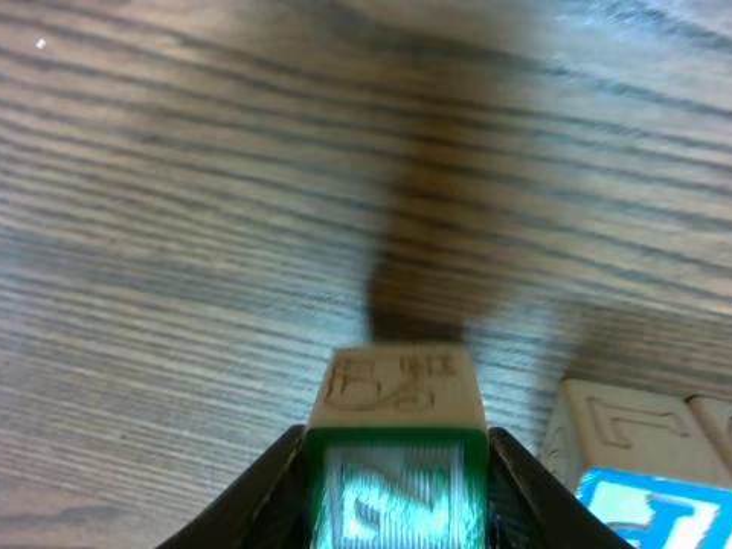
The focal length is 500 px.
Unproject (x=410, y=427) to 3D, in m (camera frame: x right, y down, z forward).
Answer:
(0.008, 0.026, 0.084)

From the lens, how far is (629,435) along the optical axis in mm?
99

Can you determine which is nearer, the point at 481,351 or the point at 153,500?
the point at 481,351

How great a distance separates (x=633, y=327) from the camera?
11.0cm

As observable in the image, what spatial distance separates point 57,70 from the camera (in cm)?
11.4

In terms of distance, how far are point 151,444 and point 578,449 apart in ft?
0.401

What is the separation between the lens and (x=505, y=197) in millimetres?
105

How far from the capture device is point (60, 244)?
0.432 feet

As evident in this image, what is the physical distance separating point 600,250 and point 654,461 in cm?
4.4

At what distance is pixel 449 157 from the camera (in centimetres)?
10.4

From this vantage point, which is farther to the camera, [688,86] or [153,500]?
[153,500]

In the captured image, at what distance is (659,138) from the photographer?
94 millimetres

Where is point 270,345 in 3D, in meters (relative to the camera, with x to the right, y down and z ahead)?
(-0.025, 0.018, 0.131)

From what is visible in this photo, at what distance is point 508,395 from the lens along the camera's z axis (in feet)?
0.403

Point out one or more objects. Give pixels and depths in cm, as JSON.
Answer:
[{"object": "pale block", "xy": [624, 435], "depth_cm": 9.9}, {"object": "blue-faced cube", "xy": [667, 514], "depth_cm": 9.1}]

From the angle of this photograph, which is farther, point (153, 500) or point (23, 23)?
point (153, 500)

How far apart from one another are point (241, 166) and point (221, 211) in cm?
1.2

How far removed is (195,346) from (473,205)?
0.082 metres
